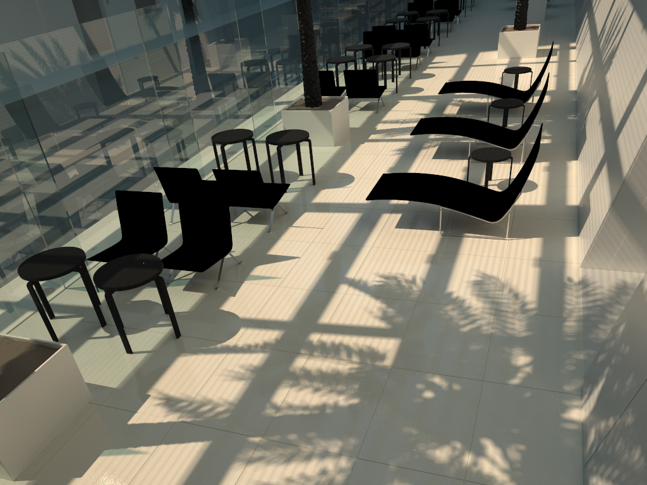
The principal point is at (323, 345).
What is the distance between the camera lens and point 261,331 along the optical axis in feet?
18.9

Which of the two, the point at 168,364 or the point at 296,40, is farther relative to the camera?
the point at 296,40

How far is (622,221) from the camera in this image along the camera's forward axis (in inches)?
226

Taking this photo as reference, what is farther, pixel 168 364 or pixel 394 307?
pixel 394 307

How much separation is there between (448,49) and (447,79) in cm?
387

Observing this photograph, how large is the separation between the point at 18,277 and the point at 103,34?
130 inches

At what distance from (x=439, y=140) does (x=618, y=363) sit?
7225 mm

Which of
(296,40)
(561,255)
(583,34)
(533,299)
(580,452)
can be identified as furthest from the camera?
(583,34)

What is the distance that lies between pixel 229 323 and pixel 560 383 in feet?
10.9

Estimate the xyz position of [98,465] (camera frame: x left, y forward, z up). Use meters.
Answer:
(1.83, 4.48, -0.98)

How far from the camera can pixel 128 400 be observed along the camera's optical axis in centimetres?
508

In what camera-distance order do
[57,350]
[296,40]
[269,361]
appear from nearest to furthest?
[57,350] < [269,361] < [296,40]

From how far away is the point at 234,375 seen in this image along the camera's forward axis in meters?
5.24

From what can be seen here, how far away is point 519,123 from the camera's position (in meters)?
10.5

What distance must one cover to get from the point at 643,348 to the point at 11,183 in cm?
624

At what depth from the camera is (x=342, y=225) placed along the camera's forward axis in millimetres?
7616

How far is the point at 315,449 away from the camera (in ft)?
14.5

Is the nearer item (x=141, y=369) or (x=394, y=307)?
(x=141, y=369)

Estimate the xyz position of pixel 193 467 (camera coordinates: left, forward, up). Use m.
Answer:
(1.04, 4.37, -0.97)

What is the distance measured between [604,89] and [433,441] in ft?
23.0

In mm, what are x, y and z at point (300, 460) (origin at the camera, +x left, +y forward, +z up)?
(181, 4324, -909)

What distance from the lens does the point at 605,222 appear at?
5.81 metres

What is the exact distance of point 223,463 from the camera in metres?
4.37
